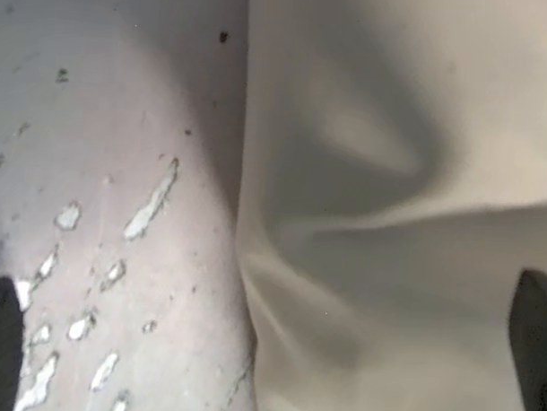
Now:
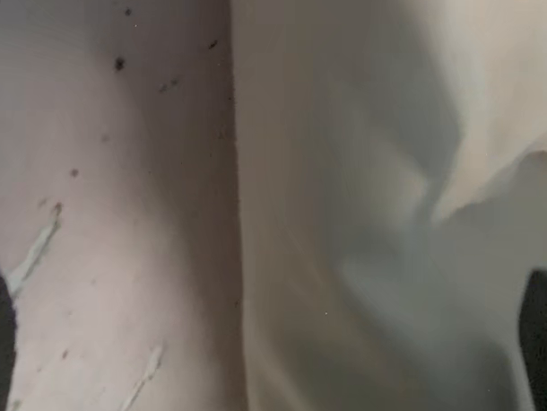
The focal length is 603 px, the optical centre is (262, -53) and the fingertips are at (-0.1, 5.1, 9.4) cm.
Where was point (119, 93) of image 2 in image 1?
[225, 63]
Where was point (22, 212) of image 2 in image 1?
[143, 163]
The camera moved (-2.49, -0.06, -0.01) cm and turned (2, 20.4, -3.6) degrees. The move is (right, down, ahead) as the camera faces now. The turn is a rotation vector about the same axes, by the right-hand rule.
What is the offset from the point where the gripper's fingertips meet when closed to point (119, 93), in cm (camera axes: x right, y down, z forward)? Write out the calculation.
In image 1: (225, 63)
Lens distortion: small
Corrected for the turn = (225, 63) rotated by (-2, -20.4, 3.6) degrees = (-16, 87)
Shift in x = -16 − 119 = -135 px
Pixels from centre = -16 − 262 = -278 px
Depth = (focal length × move right − pixels from centre × move ahead) / shift = (603 × (-2.49) − (-278) × (-0.01)) / (-135) = (-1501.47 − 2.78) / (-135) = -1504.25 / (-135) = 11.1 cm
Right of the camera ≈ -2.6 cm
Down from the camera ≈ 2.5 cm
From the fingertips = (right, down, depth) − fingertips = (-2.6, 2.5, 11.1) − (-0.1, 5.1, 9.4) = (-2.5, -2.6, 1.7) cm
Is that point where the fingertips would close? no
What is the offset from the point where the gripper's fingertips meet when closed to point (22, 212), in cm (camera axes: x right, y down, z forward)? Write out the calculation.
In image 1: (143, 163)
Lens distortion: small
Corrected for the turn = (143, 163) rotated by (-2, -20.4, 3.6) degrees = (-130, 207)
Shift in x = -130 − 22 = -152 px
Pixels from centre = -130 − 262 = -392 px
Depth = (focal length × move right − pixels from centre × move ahead) / shift = (603 × (-2.49) − (-392) × (-0.01)) / (-152) = (-1501.47 − 3.92) / (-152) = -1505.39 / (-152) = 9.9 cm
Right of the camera ≈ -3.9 cm
Down from the camera ≈ 4.0 cm
From the fingertips = (right, down, depth) − fingertips = (-3.9, 4.0, 9.9) − (-0.1, 5.1, 9.4) = (-3.8, -1.1, 0.5) cm
Is that point where the fingertips would close? maybe
